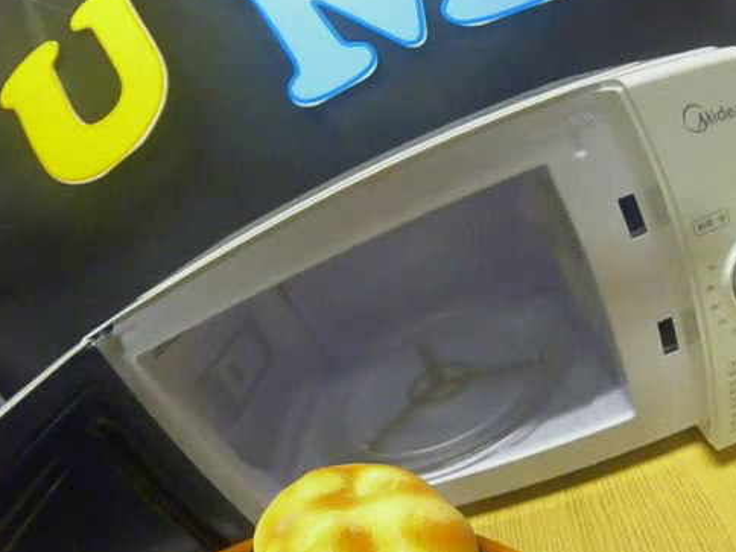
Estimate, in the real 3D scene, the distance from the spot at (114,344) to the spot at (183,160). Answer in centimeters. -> Roughly 41.2 centimeters.
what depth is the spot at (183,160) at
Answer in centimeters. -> It's roughly 59.3 centimeters from the lens.
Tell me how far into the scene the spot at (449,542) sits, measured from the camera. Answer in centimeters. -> 10.8 centimeters.
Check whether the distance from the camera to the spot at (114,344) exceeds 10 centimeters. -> Yes
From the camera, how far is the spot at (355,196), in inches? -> About 8.6 inches from the camera.
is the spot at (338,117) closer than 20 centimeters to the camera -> No
